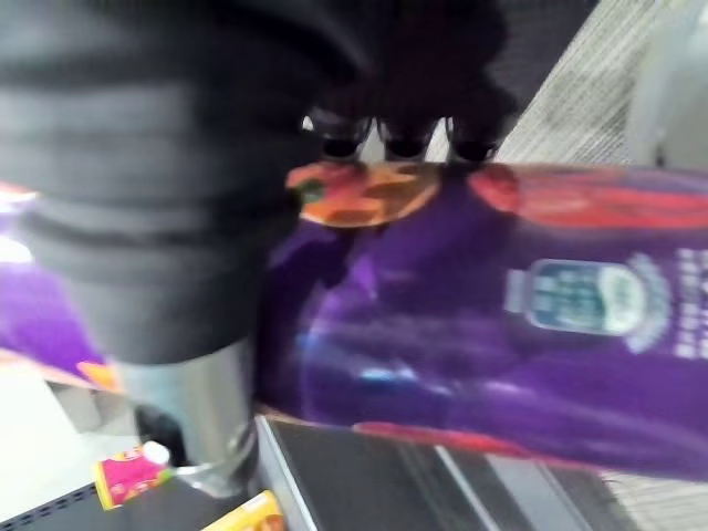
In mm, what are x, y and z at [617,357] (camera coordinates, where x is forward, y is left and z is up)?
(62, -51, -15)

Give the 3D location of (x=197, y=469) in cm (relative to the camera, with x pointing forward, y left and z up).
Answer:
(7.7, 3.3, -4.4)

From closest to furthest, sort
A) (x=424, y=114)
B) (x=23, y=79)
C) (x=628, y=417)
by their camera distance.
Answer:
(x=23, y=79)
(x=628, y=417)
(x=424, y=114)

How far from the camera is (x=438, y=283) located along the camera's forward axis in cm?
7.3

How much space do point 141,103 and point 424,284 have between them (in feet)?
0.19

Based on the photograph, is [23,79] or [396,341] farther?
[396,341]

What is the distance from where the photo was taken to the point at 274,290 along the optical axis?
0.258 feet

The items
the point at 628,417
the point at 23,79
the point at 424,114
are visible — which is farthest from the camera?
the point at 424,114

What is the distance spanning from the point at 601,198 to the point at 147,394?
0.338 ft

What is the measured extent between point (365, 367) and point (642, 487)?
788mm

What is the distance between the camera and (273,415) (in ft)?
0.28

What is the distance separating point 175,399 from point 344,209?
55 millimetres

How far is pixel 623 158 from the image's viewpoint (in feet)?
1.60

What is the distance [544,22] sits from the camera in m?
0.06

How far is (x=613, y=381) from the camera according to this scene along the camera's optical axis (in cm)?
6.2

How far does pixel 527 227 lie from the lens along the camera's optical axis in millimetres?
73

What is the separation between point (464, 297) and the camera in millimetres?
71

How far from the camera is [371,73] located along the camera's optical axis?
0.06 metres

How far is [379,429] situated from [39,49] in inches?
3.40

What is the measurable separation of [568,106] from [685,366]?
0.61 m

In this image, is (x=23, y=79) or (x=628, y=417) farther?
(x=628, y=417)

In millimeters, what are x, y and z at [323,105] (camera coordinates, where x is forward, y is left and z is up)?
(82, 5, 42)
